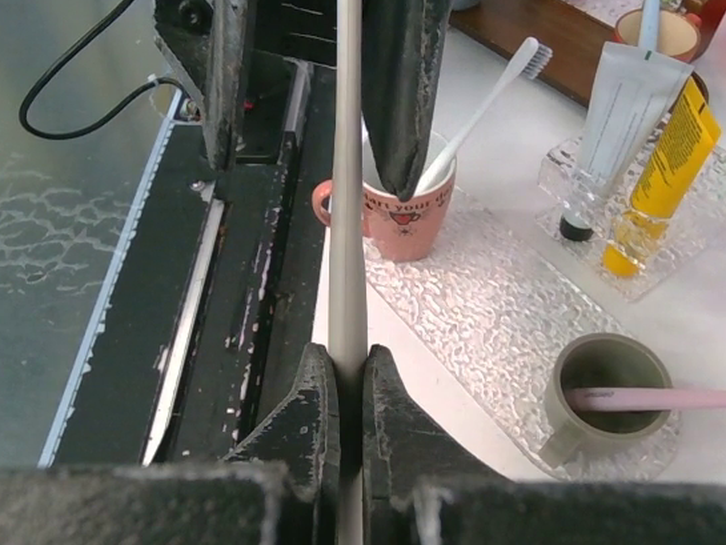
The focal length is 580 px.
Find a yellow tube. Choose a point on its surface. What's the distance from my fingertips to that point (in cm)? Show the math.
Where the fingertips would meet: pixel (354, 357), depth ~ 14.9 cm
Yellow tube: pixel (690, 135), depth ~ 31.7 cm
Forward = object depth - fingertip depth = 31.7 - 14.9 = 16.8 cm
Right of the fingertips ~ 18.5 cm
Down from the fingertips ~ -10.4 cm
Distance = sqrt(forward**2 + right**2 + down**2) = sqrt(16.8**2 + 18.5**2 + (-10.4)**2) = 27.1 cm
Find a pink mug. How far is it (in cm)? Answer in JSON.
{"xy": [400, 224], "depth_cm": 38.8}
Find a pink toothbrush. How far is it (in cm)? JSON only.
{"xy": [597, 399], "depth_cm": 34.1}
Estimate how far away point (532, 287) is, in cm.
42.9
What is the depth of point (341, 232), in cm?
13.2
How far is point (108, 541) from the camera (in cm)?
3.1
